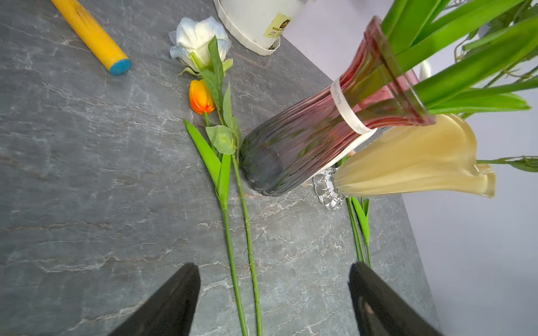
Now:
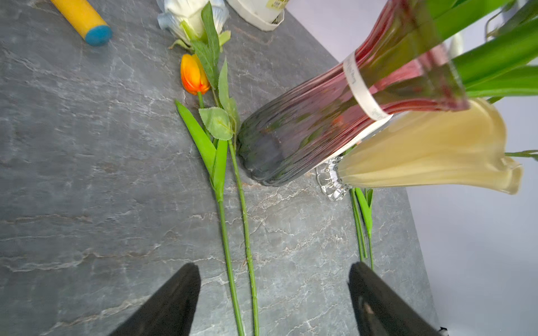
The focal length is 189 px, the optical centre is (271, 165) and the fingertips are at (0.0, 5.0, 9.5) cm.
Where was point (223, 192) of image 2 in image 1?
[227, 201]
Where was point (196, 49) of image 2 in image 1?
[203, 75]
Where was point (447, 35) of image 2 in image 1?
[408, 68]
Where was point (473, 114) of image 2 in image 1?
[448, 126]
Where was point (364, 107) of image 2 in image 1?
[350, 123]
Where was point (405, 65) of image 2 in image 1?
[379, 90]
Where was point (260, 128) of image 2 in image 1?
[260, 143]
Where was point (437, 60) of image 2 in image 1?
[401, 87]
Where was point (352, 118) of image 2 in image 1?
[341, 132]
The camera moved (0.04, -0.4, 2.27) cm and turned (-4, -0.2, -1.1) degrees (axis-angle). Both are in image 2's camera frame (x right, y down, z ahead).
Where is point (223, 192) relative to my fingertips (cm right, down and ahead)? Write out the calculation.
In image 1: (227, 201)
Lens distortion: small
With the camera's turn undone = (227, 201) rotated by (4, 0.2, 1.1) degrees = (228, 187)
Disparity in x = 228 − 223 = 5 px, too small to triangulate
Estimated depth ≈ 22.0 cm
Right of the camera ≈ -5.6 cm
Down from the camera ≈ 2.9 cm
From the fingertips = (right, down, depth) − fingertips = (-5.6, 2.9, 22.0) − (0.0, 5.0, 9.5) = (-5.6, -2.1, 12.5) cm
Is that point where the fingertips would close? no
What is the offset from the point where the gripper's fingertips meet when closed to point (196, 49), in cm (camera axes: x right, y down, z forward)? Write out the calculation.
In image 1: (203, 75)
Lens distortion: small
With the camera's turn undone = (203, 75) rotated by (4, 0.2, 1.1) degrees = (203, 57)
Disparity in y = 57 − 49 = 8 px, too small to triangulate
Estimated depth ≈ 21.3 cm
Right of the camera ≈ -8.5 cm
Down from the camera ≈ -12.3 cm
From the fingertips = (right, down, depth) − fingertips = (-8.5, -12.3, 21.3) − (0.0, 5.0, 9.5) = (-8.5, -17.3, 11.8) cm
Is that point where the fingertips would close? no
